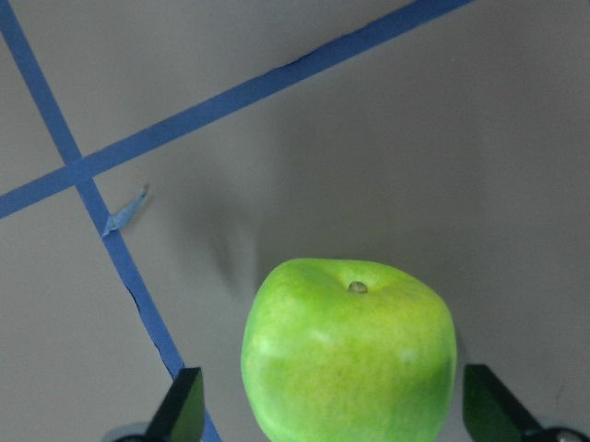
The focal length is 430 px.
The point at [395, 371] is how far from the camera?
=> Roughly 13.2 cm.
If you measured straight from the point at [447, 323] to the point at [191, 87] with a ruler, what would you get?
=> Looks like 14.2 cm.
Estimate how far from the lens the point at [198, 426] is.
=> It's about 14.0 cm away.
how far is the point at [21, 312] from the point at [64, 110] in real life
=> Somewhere around 10.4 cm.
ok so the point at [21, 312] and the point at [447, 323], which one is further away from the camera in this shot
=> Probably the point at [21, 312].
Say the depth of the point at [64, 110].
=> Close to 19.4 cm.
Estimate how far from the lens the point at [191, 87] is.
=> Somewhere near 18.9 cm.
